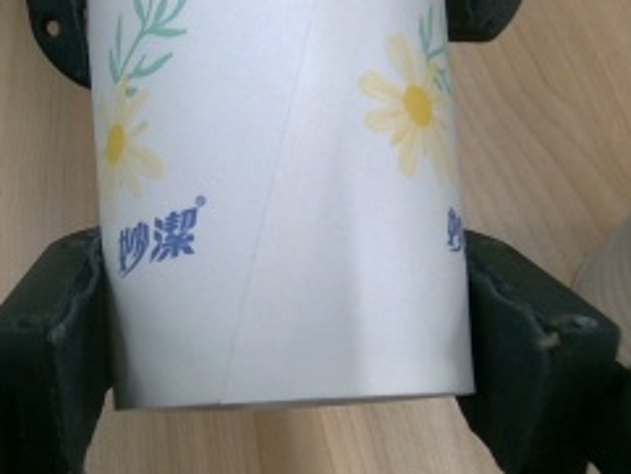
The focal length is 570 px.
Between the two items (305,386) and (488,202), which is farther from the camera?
(488,202)

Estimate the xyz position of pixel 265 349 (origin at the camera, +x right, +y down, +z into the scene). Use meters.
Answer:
(-0.006, 0.014, 0.070)

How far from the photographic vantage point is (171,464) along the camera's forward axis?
0.558 feet

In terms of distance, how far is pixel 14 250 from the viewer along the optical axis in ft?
0.67

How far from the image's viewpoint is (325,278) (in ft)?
0.23

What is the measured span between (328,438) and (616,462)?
0.377 ft

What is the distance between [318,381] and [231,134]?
33 millimetres

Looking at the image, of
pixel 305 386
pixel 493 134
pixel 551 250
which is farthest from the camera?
pixel 493 134

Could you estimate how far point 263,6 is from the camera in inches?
2.87

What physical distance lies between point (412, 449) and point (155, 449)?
7.8 centimetres

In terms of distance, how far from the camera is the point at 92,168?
0.735 ft

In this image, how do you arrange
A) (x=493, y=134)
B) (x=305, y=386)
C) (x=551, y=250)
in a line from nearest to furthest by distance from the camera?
(x=305, y=386) → (x=551, y=250) → (x=493, y=134)

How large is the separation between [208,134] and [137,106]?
12 millimetres

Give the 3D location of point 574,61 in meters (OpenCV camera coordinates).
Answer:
(0.105, -0.073, 0.254)

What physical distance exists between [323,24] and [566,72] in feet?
0.68

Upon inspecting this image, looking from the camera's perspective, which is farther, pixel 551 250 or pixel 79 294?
pixel 551 250

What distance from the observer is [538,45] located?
25.8cm

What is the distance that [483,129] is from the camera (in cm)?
23.6

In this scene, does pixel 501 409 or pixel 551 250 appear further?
pixel 551 250

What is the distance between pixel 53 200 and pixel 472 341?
0.603 ft

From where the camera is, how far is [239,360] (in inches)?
2.75

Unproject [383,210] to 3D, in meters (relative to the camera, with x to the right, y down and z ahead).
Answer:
(0.008, -0.003, 0.075)

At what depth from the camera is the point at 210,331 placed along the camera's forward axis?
7.1cm
